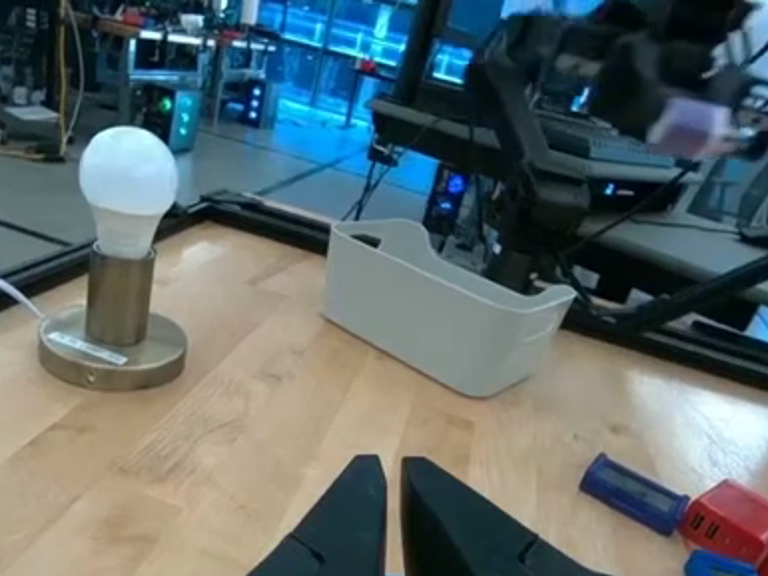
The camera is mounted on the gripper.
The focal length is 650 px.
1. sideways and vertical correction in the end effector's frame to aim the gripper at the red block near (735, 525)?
right: 0.230 meters / down: 0.164 meters
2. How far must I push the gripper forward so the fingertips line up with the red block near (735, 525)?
roughly 0.231 meters
